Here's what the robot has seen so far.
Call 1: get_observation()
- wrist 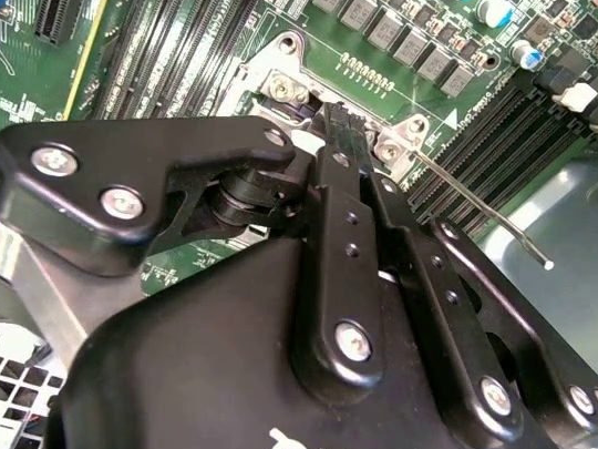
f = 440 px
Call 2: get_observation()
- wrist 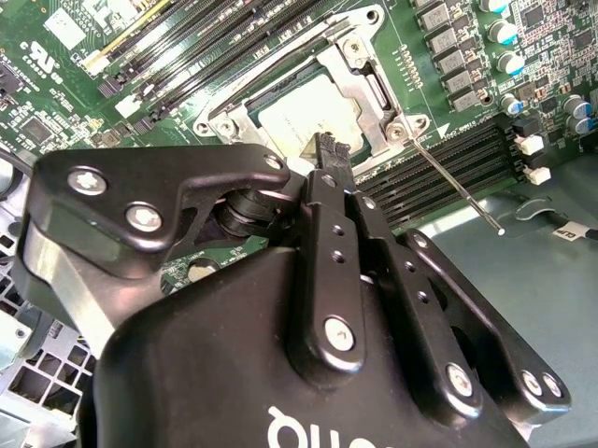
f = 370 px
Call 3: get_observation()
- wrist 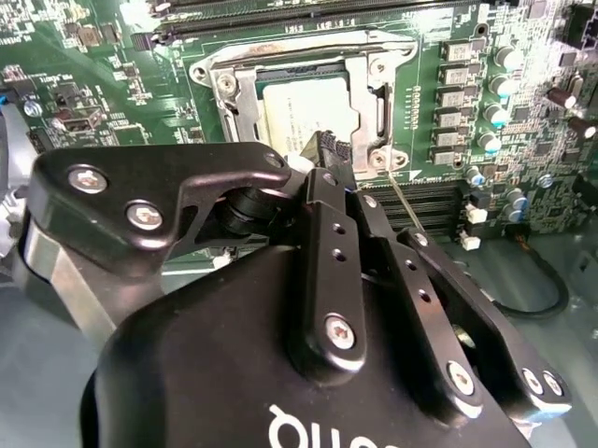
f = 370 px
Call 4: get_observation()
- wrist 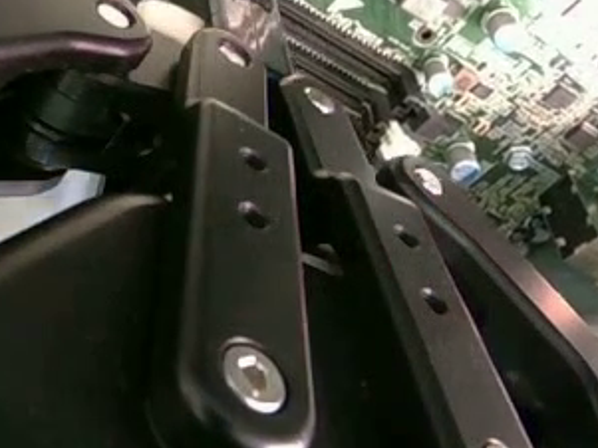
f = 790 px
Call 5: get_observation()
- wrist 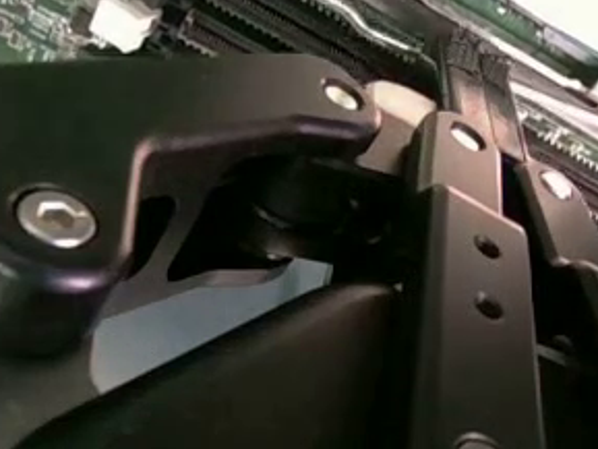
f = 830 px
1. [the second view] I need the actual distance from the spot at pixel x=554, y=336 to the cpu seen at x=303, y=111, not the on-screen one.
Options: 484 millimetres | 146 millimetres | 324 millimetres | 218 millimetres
146 millimetres
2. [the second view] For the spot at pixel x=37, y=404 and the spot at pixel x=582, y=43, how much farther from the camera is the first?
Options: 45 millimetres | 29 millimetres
45 millimetres
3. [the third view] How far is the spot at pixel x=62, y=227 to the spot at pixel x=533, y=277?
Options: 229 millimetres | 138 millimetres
229 millimetres
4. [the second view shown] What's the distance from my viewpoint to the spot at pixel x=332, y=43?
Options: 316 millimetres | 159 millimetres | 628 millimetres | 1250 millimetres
159 millimetres
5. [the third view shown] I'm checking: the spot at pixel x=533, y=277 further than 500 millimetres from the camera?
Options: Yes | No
No
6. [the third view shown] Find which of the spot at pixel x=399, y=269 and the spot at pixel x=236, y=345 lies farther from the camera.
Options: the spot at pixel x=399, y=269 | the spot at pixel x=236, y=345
the spot at pixel x=399, y=269
